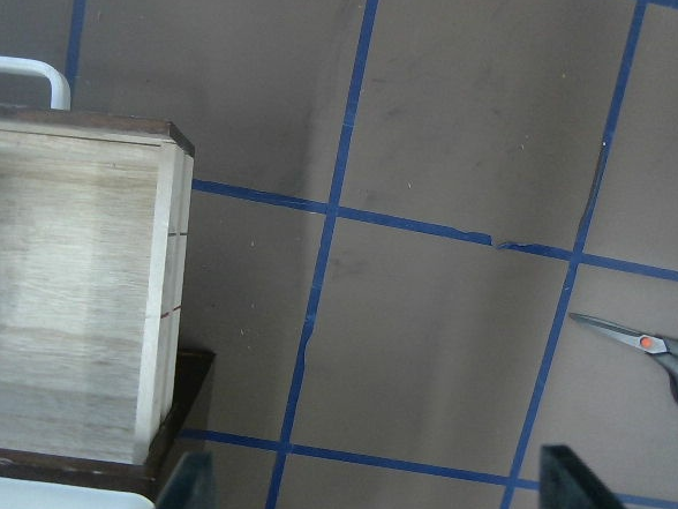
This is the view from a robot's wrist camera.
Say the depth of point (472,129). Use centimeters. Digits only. 48.8
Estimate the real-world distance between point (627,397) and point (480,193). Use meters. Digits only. 0.261
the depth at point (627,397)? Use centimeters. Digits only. 54.0
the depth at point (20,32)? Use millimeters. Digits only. 452
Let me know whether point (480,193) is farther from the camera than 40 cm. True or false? true
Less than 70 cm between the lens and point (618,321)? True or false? true
